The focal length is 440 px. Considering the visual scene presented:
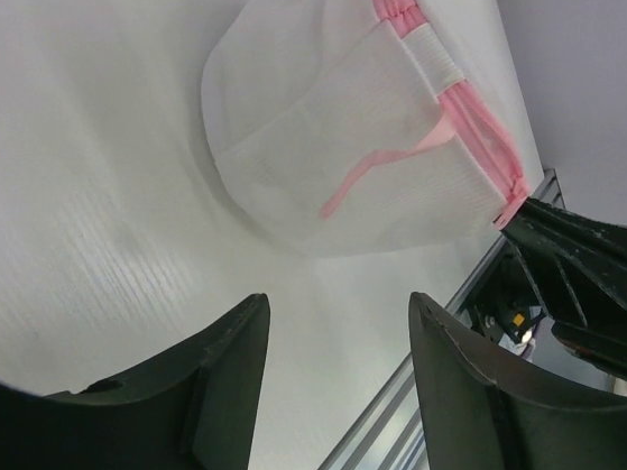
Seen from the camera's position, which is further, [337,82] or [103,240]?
[103,240]

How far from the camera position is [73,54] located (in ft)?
0.694

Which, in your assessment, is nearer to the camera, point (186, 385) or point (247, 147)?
point (186, 385)

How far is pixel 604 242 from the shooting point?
186 mm

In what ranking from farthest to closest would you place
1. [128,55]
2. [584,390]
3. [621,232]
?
[128,55], [621,232], [584,390]

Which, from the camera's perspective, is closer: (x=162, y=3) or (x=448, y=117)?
(x=448, y=117)

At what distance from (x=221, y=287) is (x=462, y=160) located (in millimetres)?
149

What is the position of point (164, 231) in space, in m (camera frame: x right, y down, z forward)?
(-0.077, -0.002, 0.231)

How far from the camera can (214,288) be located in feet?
0.814

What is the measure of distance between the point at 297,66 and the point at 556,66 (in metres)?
0.623

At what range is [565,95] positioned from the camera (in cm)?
65.9

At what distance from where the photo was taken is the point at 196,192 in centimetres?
24.8

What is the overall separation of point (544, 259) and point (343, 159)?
113 mm

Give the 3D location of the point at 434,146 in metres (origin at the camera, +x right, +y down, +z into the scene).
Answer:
(0.048, -0.035, 0.172)

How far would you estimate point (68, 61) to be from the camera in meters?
0.209

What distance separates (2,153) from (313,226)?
13.9 cm

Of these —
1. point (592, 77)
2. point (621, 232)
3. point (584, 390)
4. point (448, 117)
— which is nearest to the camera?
point (584, 390)

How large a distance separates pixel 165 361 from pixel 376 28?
0.137 meters

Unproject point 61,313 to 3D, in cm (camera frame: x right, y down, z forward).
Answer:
(-11.0, 3.4, 19.3)

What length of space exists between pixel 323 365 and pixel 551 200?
564 millimetres

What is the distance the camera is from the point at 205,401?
0.081 metres

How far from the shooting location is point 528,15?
64.7 centimetres

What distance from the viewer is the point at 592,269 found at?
185 millimetres
